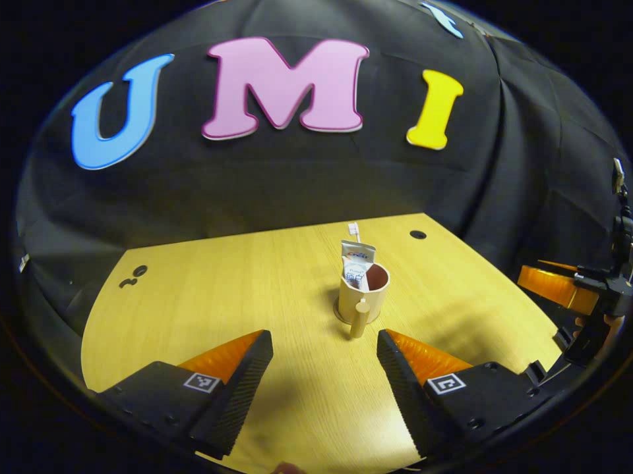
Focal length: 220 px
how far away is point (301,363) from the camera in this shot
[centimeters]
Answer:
Approximately 25.3 cm
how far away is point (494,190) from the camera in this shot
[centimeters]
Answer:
Approximately 57.1 cm
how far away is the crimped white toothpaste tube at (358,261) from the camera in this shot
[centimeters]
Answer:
Approximately 27.2 cm
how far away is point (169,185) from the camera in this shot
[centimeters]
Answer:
Approximately 39.0 cm
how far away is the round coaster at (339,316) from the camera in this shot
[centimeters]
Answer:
Approximately 33.2 cm
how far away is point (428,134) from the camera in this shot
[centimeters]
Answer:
Approximately 42.4 cm
